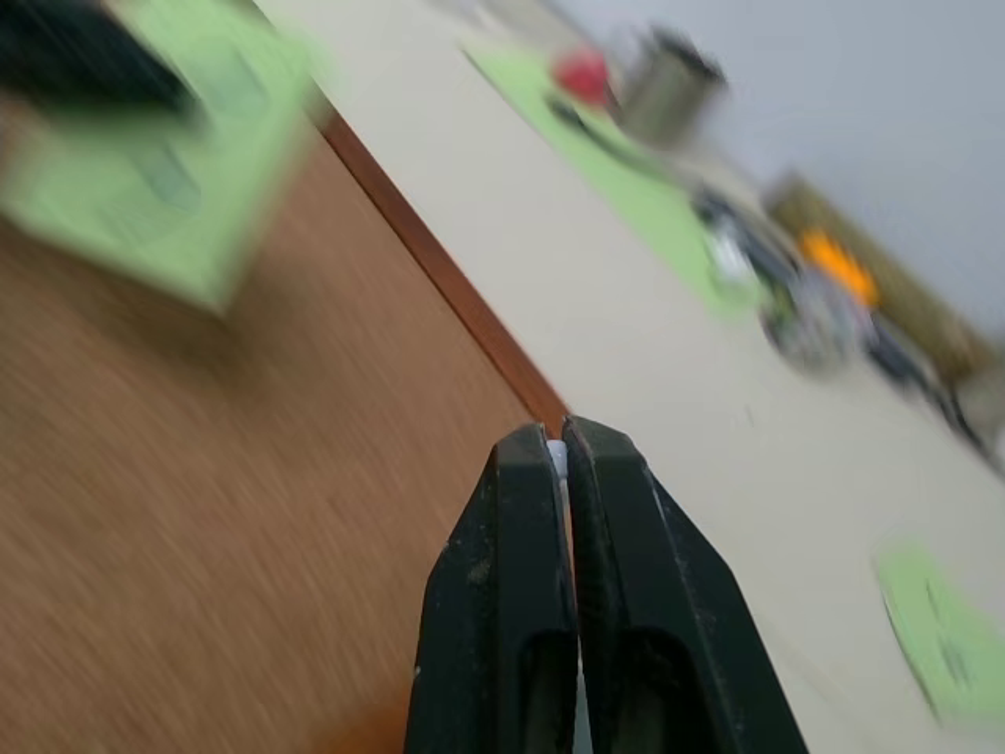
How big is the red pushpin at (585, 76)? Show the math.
Actual size ≈ 4.7 cm
Opposite edges: (551, 73), (606, 79)
Size in pixels = sqrt((606 - 551)^2 + (79 - 73)^2) = 55 px
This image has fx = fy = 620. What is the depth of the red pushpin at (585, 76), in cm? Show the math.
Distance from the camera = focal length * actual size / size in pixels = 620 * 4.7 / 55 = 53.0 cm
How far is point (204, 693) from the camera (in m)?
0.15
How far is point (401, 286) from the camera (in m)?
0.27
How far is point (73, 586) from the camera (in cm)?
15.3
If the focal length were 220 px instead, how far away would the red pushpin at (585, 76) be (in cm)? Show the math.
Distance from the camera = focal length * actual size / size in pixels = 220 * 4.7 / 55 = 18.8 cm
